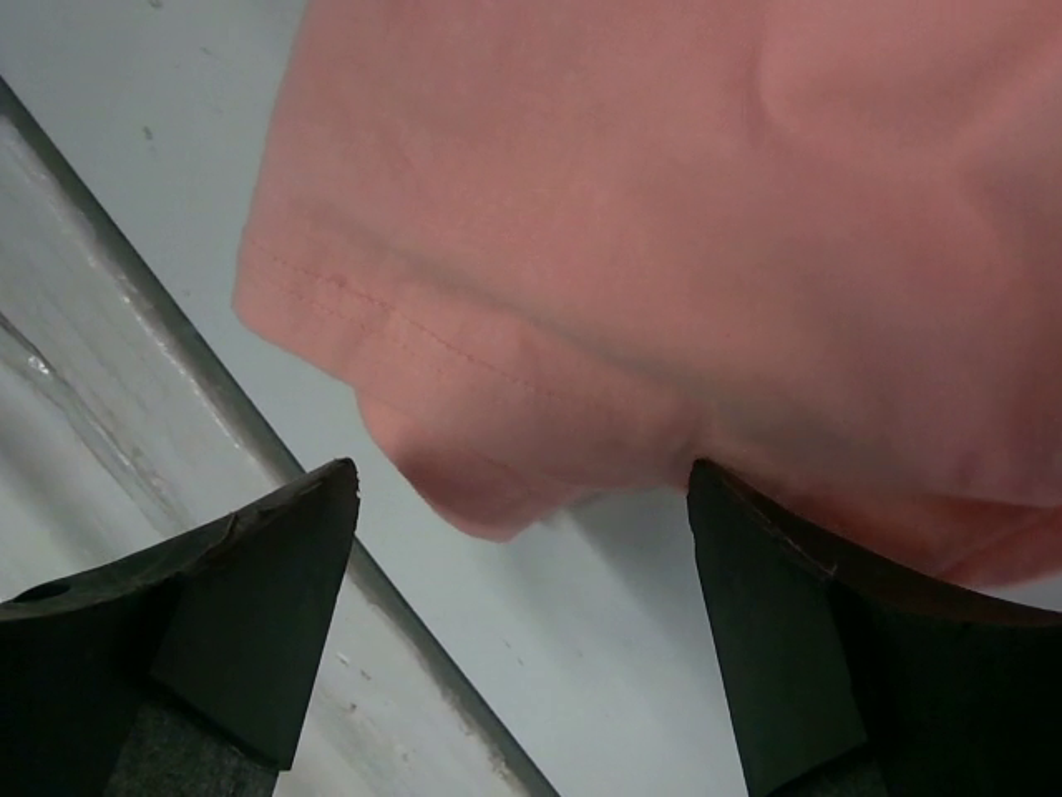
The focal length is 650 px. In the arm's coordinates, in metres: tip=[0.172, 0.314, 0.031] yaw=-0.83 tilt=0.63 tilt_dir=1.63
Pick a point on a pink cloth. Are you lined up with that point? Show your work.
Pink cloth: pixel (599, 244)
Going straight down, the gripper lands at: (521, 476)
Offset right in the image ≈ 0.017 m
Offset up in the image ≈ 0.056 m
Image right, in the arm's axes = (cos(yaw), sin(yaw)) = (cos(-0.83), sin(-0.83)) = (0.675, -0.738)
Image up, in the arm's axes = (-sin(yaw), cos(yaw)) = (0.738, 0.675)
Move = offset right × image right + offset up × image up = 0.017 × (0.675, -0.738) + 0.056 × (0.738, 0.675) = (0.053, 0.025) m
Goal = tip + move = (0.172, 0.314) + (0.053, 0.025) = (0.225, 0.339) m
Length of the move = √(0.053² + 0.025²) = 0.059 m
Lined up (within 0.02 m)? 0.059 ≥ 0.02, so no
